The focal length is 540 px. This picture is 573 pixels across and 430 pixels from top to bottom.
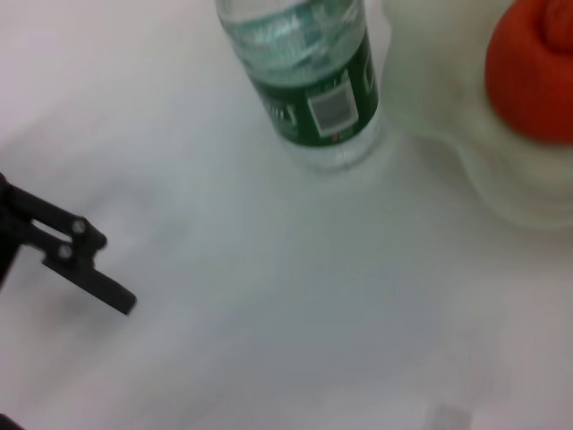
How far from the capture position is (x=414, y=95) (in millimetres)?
275

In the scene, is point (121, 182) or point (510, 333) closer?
point (510, 333)

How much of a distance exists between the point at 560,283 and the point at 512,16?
0.424ft

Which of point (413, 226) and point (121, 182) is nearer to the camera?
point (413, 226)

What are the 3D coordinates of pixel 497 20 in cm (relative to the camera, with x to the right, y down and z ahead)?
(11.2, -10.8, 30.0)

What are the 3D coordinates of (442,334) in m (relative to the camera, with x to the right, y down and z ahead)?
(0.070, 0.055, 0.253)

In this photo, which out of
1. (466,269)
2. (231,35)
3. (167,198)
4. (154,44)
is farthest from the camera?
(154,44)

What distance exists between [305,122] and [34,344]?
196 mm

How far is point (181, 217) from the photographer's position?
31.9 centimetres

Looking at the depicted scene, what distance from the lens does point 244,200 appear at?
0.31 metres

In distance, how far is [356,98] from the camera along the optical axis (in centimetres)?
25.5

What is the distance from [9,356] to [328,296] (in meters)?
0.18

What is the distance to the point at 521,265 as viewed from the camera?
258mm

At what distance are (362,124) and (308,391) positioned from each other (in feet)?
0.44

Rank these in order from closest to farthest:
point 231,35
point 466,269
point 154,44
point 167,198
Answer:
point 231,35, point 466,269, point 167,198, point 154,44

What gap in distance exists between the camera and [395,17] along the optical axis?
283 millimetres

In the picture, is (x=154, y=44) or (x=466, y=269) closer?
(x=466, y=269)

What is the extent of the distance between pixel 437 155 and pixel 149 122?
186mm

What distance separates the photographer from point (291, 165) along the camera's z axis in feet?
1.04

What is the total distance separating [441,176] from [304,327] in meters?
0.11

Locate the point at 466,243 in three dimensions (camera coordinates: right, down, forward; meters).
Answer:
(0.086, 0.013, 0.269)

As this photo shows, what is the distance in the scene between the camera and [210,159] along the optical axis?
0.33 meters

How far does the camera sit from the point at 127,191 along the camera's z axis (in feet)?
1.11
